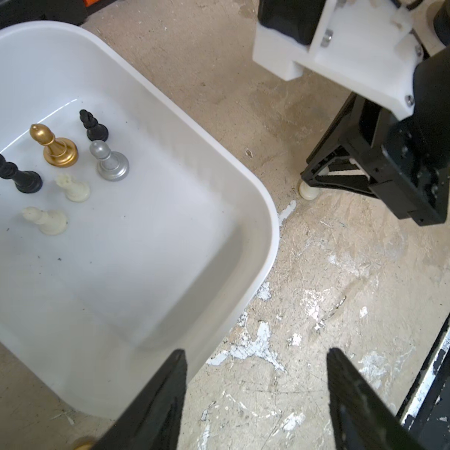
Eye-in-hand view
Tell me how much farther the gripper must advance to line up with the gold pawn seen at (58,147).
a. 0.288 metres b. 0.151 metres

b.

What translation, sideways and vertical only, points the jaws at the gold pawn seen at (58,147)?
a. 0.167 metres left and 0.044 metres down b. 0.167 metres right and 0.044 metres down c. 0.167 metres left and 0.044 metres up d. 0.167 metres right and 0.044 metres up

c.

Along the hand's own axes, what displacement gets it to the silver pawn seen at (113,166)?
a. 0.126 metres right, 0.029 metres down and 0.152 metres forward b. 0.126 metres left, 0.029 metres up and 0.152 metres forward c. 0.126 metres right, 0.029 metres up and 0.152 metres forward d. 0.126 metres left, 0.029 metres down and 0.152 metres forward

b.

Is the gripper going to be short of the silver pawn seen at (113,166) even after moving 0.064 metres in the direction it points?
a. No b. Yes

b.

